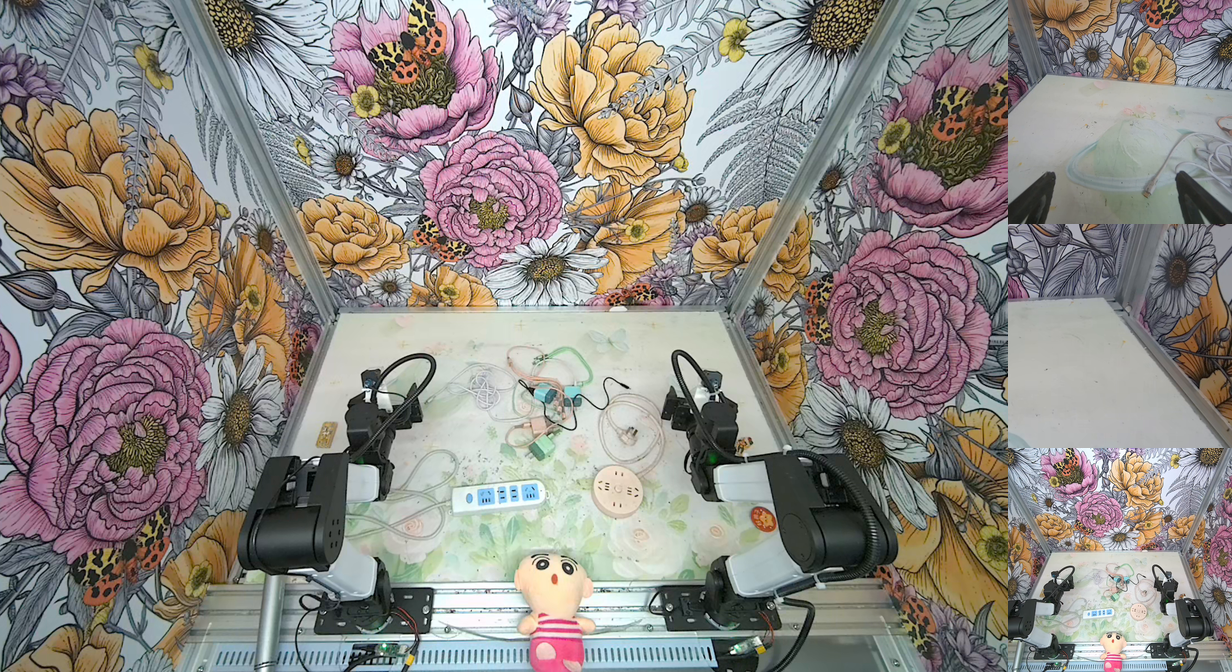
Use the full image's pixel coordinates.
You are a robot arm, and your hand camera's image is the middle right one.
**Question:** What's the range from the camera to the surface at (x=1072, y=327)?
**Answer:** 382 mm

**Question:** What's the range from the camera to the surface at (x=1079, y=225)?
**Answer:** 444 mm

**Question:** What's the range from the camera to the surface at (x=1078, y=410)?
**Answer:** 266 mm

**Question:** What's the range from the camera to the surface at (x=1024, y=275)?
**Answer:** 440 mm

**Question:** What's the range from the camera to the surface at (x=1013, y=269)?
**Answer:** 426 mm

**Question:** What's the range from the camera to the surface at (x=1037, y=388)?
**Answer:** 275 mm

